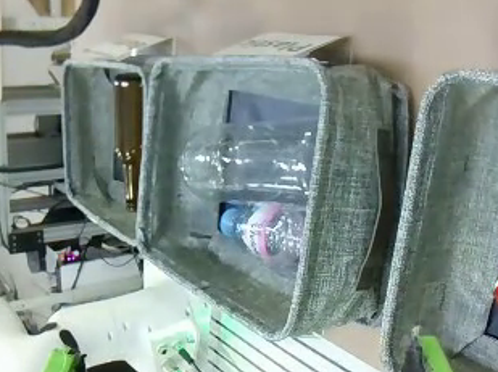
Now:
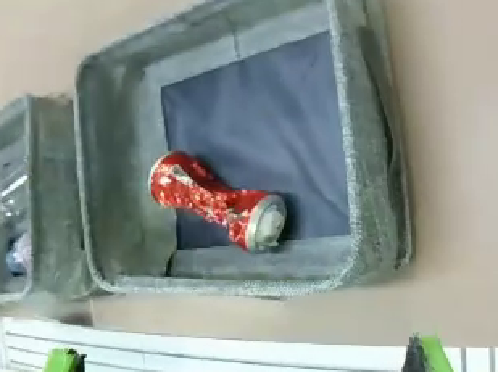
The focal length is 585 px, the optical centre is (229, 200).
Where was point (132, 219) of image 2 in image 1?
[437, 279]
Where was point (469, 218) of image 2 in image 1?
out of view
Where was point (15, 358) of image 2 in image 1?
hidden
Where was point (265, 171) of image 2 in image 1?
out of view
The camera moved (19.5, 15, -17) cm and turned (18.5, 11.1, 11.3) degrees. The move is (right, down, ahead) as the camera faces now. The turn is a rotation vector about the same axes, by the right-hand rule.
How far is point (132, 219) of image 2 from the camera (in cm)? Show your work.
Same point in image 1: (437, 279)
Lens distortion: too large to triangulate
Depth by eye ≈ 57.6 cm
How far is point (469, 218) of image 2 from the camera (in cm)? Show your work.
Same point in image 1: out of view, so can't triangulate
Depth by eye ≈ 38.0 cm
